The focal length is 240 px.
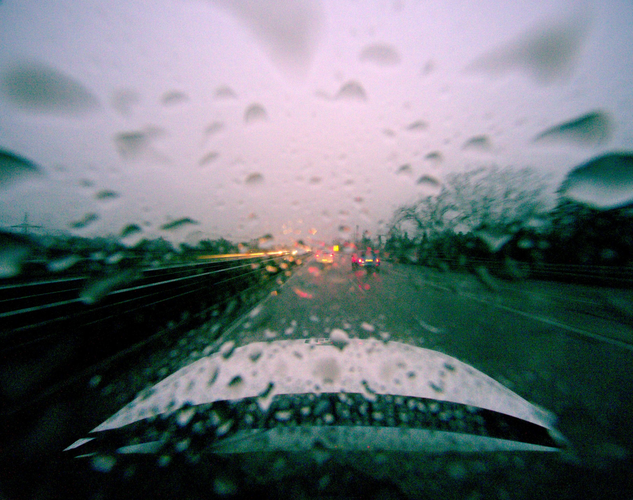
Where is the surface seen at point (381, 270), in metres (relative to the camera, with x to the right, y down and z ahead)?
(3.94, 1.42, 15.38)

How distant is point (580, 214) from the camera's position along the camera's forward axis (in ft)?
61.2

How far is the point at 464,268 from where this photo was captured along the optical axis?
1708cm

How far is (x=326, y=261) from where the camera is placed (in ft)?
72.3

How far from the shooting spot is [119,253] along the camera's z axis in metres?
25.5

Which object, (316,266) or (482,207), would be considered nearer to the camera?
(316,266)

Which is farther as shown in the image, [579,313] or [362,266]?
[362,266]

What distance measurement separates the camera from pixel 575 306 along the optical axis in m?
6.26

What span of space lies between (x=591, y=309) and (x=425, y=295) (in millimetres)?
3704

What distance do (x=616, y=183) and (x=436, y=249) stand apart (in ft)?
84.6

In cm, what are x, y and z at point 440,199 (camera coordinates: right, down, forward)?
(1688, -690, 3348)

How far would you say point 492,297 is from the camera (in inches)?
287

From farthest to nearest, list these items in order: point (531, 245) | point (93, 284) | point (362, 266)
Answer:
point (531, 245), point (362, 266), point (93, 284)

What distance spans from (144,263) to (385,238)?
67.7ft

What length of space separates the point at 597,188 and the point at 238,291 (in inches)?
1790

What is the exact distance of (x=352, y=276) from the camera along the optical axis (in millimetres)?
15406

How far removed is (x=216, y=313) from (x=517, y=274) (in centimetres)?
1533

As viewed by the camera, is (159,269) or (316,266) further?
(316,266)

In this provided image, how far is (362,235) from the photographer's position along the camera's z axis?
15.6m

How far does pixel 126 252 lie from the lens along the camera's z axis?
2572cm

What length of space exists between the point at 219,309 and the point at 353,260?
10477 millimetres

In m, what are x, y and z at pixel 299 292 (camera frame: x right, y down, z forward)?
(-0.76, 1.56, 8.47)

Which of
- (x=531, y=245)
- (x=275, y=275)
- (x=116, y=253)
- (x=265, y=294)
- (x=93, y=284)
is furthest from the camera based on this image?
(x=116, y=253)
